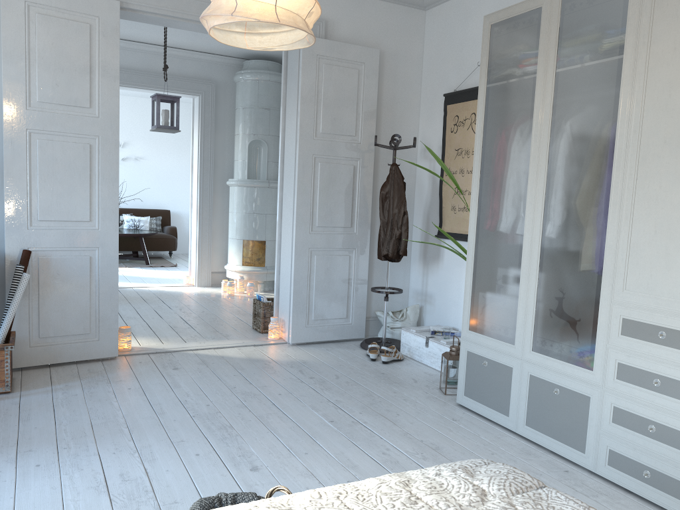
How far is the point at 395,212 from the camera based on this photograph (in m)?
4.45

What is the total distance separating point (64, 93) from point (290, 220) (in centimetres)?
178

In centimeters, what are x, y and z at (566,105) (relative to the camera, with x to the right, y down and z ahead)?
(203, -144, 530)

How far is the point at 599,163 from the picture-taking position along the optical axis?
4640 millimetres

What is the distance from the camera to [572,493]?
241cm

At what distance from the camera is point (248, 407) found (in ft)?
10.6

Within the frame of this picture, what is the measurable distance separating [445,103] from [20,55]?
2939 millimetres

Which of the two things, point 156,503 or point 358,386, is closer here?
point 156,503

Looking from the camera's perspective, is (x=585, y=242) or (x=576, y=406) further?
(x=585, y=242)

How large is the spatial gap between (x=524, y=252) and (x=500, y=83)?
3.42 m

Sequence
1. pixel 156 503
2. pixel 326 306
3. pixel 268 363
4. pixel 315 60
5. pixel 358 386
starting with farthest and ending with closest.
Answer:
pixel 326 306
pixel 315 60
pixel 268 363
pixel 358 386
pixel 156 503

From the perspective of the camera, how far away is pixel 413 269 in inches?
201

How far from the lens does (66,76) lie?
363cm

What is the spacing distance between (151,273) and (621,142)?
7.07m

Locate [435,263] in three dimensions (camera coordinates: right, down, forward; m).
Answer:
(0.78, -0.02, 4.82)

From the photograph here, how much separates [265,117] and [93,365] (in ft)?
13.0

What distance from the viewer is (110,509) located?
2125 mm

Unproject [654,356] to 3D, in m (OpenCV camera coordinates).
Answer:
(1.25, 0.36, 2.33)

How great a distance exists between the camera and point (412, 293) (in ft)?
16.8

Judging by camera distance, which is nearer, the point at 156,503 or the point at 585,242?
the point at 156,503

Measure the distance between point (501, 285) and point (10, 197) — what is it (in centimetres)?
423

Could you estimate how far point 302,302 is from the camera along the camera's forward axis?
15.1 feet

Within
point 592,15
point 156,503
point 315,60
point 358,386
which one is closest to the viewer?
point 156,503
